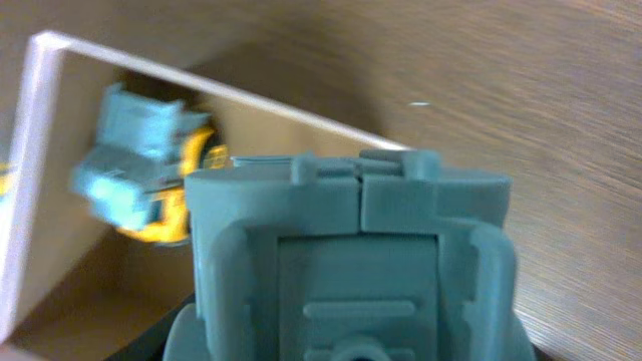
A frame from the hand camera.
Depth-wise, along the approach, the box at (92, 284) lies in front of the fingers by 12.0 centimeters.
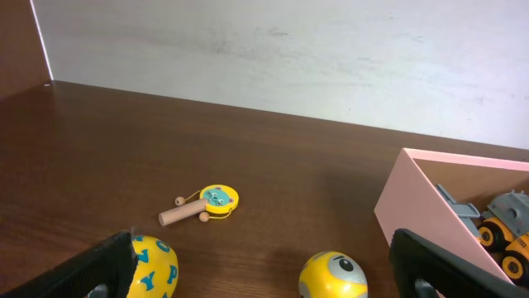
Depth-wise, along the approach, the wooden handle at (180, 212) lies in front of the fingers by 17.3 centimeters.
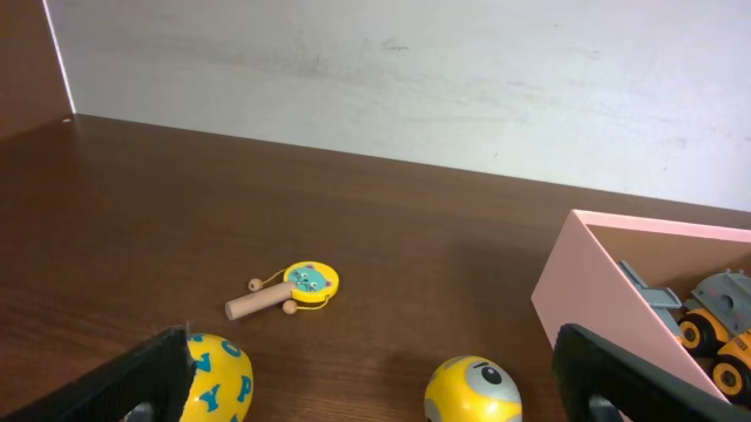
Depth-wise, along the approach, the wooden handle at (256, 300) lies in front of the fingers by 17.3 centimeters.
